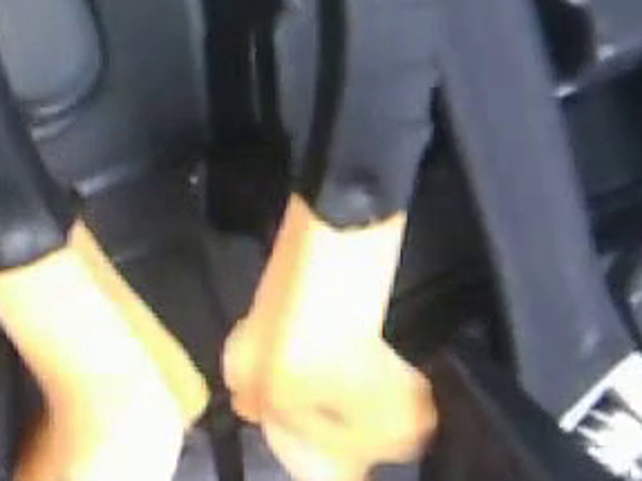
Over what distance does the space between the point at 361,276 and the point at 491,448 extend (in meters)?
0.02

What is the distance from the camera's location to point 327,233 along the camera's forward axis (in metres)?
0.11

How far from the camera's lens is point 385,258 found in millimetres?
110

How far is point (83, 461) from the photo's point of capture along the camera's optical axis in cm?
10.8

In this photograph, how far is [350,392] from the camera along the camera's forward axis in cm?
11.2

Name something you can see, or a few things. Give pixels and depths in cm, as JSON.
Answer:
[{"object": "pliers", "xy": [95, 408], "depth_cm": 10.7}]

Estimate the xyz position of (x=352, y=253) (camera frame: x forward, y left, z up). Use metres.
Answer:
(0.109, -0.003, -0.001)

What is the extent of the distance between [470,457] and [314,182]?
29 mm

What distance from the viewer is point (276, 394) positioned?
4.35 inches

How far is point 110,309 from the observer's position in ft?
0.35

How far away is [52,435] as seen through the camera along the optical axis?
0.11 metres

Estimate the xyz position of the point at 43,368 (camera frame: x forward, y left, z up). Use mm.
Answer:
(106, 27, -12)

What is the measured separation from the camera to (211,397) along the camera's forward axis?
0.12 m
